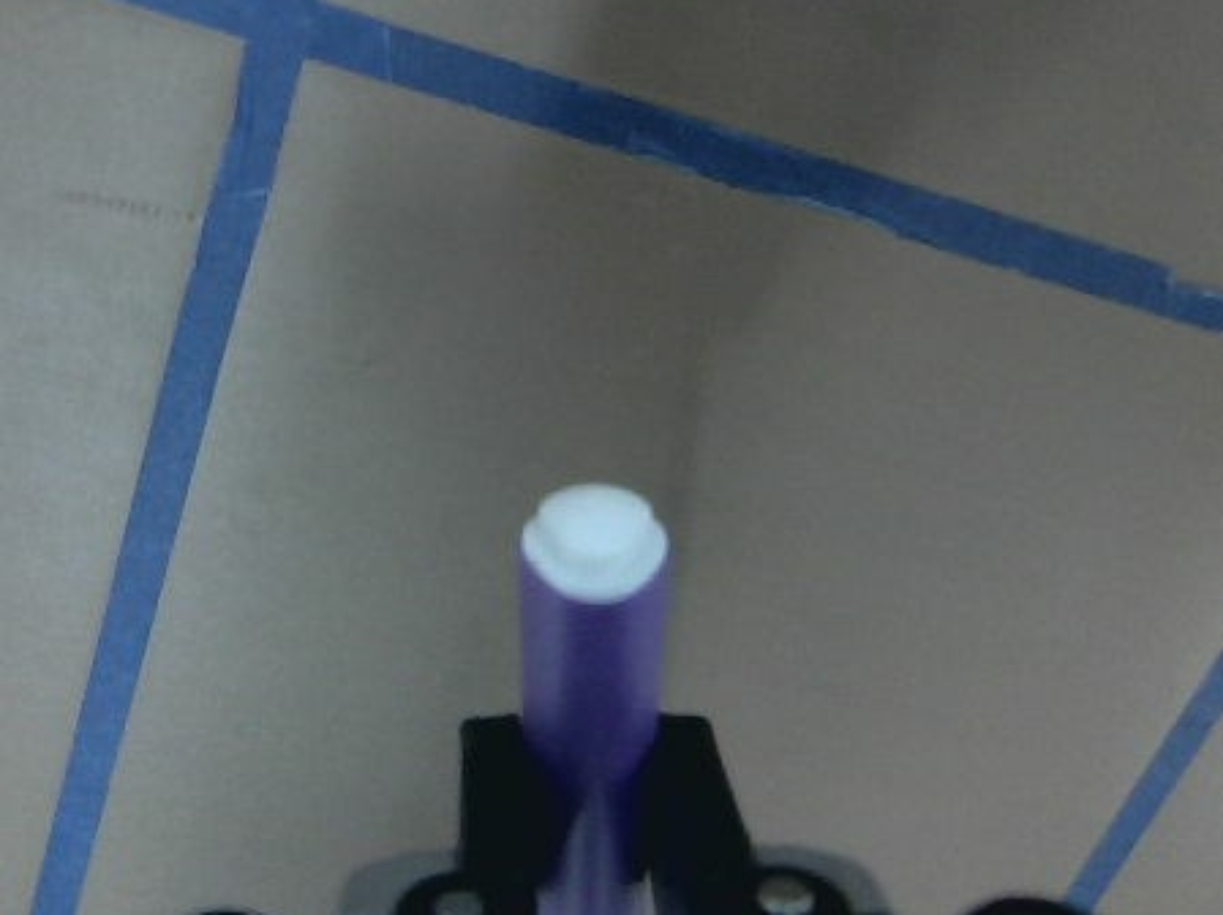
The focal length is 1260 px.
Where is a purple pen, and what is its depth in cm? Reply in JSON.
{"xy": [592, 543], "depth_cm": 13.1}
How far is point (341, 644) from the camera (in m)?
0.269
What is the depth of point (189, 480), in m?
0.251
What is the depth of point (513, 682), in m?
0.276
